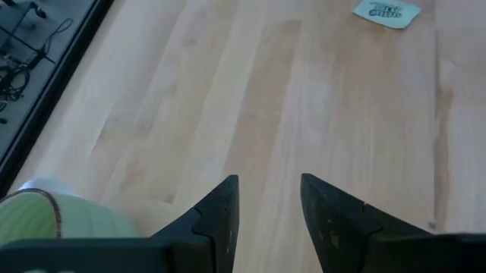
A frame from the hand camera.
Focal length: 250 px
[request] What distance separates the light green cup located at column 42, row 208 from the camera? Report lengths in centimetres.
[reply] 19.8 centimeters
